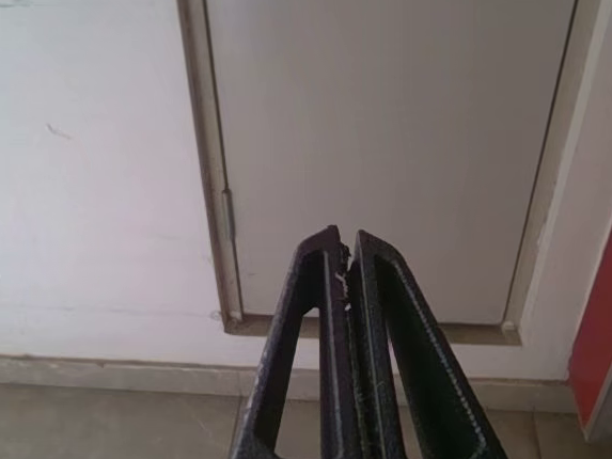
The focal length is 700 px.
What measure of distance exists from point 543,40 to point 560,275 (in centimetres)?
40.9

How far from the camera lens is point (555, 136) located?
107.9 cm

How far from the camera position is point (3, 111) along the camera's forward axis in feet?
3.56

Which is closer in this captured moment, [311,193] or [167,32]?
[167,32]

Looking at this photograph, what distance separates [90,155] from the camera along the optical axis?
1124 mm

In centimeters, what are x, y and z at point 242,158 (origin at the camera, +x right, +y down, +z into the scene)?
(-10.5, -11.5, 114.9)

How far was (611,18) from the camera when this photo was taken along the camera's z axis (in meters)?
0.94

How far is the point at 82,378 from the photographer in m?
1.44

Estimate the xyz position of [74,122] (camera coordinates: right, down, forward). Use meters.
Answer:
(-0.364, -0.167, 1.090)

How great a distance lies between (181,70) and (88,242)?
1.272 feet

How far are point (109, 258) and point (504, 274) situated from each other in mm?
711

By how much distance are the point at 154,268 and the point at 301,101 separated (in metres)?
0.42

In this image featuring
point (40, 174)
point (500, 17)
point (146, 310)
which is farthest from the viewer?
point (146, 310)

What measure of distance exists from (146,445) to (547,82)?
97.3 cm

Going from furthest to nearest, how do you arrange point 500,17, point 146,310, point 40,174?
point 146,310 > point 40,174 > point 500,17

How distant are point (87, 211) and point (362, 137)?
486 mm

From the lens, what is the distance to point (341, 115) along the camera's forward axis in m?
1.09

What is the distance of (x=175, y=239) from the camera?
121.6cm

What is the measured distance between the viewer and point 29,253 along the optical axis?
4.136ft

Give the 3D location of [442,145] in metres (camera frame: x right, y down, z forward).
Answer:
(0.211, -0.129, 1.104)

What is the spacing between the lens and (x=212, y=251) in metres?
1.23

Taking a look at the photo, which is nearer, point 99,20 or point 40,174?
point 99,20
